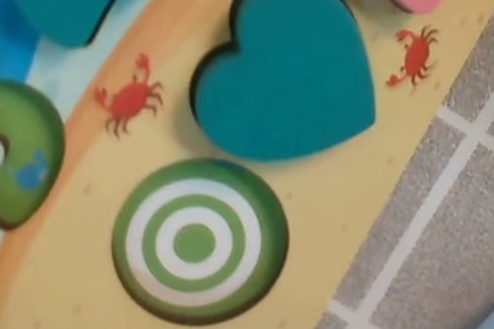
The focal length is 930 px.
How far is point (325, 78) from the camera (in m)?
0.176
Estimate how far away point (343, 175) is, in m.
0.187
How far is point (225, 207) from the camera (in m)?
0.187
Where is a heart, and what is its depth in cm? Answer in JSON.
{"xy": [283, 92], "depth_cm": 17.6}
